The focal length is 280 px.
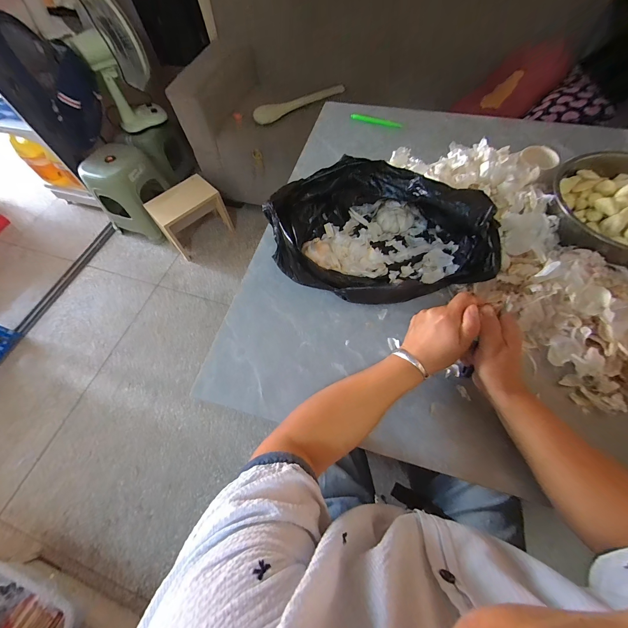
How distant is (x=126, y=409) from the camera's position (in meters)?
1.117

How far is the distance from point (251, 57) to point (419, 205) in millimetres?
1598

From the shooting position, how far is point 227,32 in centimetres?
139.6

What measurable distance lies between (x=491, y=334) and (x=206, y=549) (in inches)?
13.71

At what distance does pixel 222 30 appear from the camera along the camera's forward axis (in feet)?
4.558

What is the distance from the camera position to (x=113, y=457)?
1.044 meters

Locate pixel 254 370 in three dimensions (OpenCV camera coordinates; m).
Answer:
(-0.091, 0.087, 0.435)

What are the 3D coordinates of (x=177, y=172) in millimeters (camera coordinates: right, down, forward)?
(-849, -880, 1754)

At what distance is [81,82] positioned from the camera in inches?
48.60

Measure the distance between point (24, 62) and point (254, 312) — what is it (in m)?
1.618

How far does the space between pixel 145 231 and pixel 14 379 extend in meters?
0.860

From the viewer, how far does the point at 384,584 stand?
170mm

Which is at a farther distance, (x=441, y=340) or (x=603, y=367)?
(x=603, y=367)

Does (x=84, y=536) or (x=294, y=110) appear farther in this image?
(x=294, y=110)

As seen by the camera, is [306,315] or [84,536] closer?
[306,315]

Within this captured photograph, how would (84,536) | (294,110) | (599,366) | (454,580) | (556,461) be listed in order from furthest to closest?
(294,110) > (84,536) > (599,366) > (556,461) > (454,580)

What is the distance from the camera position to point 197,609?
142 millimetres

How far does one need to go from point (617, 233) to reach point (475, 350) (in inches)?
13.55

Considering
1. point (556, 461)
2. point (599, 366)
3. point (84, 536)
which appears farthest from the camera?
point (84, 536)

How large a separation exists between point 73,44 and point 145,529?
197.1cm

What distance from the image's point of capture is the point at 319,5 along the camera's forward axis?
1.317 m

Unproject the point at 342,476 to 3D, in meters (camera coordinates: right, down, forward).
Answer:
(0.050, 0.282, 0.489)

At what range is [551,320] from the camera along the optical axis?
42.7 centimetres
